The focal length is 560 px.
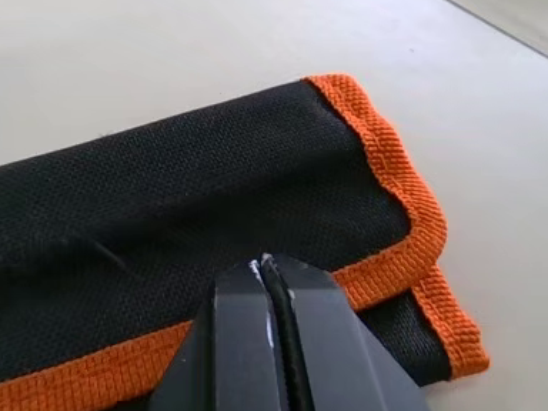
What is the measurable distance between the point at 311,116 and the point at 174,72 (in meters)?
0.040

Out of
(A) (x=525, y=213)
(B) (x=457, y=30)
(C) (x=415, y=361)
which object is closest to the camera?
(C) (x=415, y=361)

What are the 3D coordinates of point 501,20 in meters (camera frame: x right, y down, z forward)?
(0.071, -0.058, 0.189)

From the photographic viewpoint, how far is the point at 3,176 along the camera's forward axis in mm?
120

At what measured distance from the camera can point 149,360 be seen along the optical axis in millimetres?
98

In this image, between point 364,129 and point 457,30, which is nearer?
point 364,129

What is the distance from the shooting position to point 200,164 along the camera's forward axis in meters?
0.124

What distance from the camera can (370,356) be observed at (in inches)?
2.65

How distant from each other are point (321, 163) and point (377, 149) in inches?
0.50

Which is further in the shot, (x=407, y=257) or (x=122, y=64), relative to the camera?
(x=122, y=64)

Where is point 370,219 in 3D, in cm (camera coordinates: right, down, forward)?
(2.1, 0.3, 12.5)

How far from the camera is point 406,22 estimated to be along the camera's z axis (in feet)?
0.604

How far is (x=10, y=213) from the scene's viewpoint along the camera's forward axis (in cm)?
11.3

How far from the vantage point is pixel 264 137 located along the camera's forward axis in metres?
0.130

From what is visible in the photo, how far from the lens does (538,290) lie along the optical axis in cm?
11.2

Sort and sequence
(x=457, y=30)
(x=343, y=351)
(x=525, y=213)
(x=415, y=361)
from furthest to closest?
1. (x=457, y=30)
2. (x=525, y=213)
3. (x=415, y=361)
4. (x=343, y=351)

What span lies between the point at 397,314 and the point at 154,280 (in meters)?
0.048

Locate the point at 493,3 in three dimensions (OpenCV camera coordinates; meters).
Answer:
(0.071, -0.066, 0.197)

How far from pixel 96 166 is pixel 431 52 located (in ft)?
0.339

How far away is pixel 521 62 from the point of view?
0.565 ft

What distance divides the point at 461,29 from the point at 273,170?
0.307 feet

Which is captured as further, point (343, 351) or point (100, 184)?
point (100, 184)
